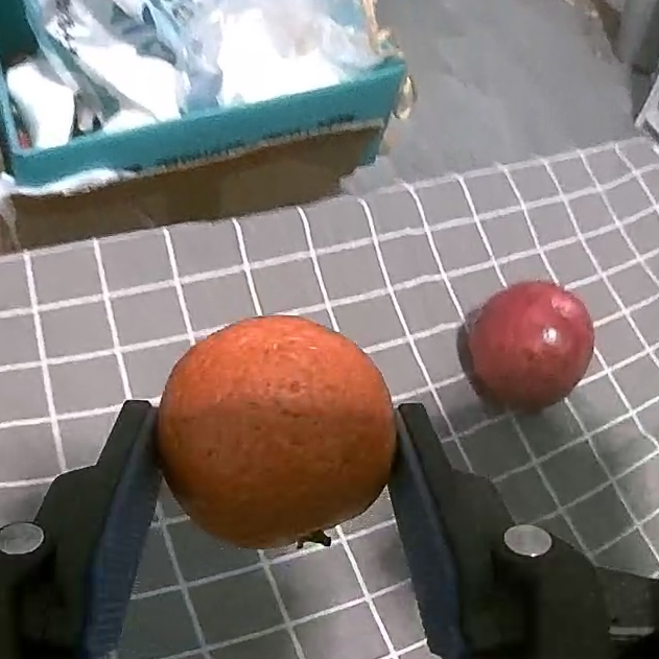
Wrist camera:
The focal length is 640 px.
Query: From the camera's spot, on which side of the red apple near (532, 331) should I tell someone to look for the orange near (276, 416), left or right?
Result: Left
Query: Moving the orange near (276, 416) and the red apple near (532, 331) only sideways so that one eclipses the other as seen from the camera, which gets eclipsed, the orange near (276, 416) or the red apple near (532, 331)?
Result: The red apple
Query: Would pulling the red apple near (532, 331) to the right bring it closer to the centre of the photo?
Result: No
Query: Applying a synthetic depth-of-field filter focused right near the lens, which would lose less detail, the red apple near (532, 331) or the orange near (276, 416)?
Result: The orange
